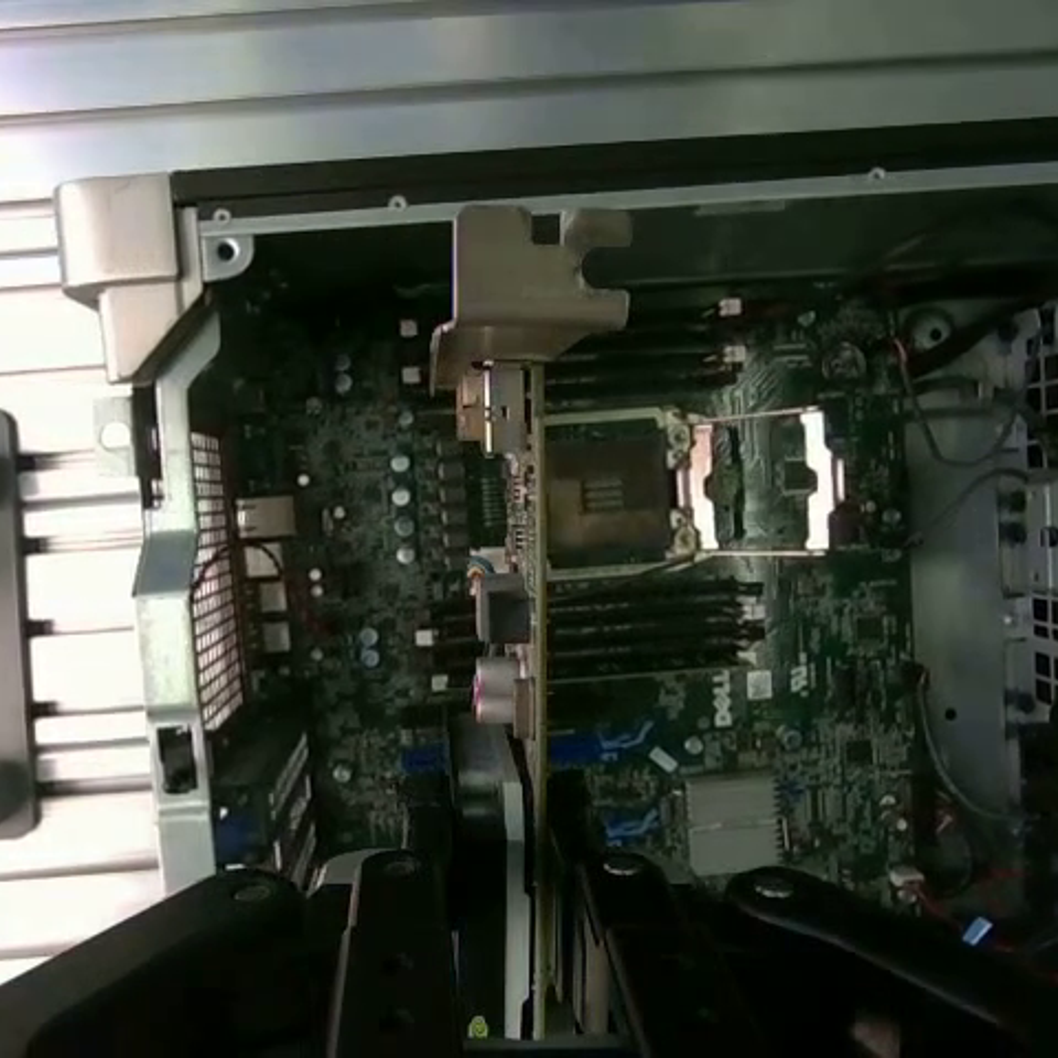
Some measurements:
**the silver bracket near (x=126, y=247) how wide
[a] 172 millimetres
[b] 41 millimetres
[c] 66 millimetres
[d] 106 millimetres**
b

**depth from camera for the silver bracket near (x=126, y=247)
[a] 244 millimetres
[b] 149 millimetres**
a

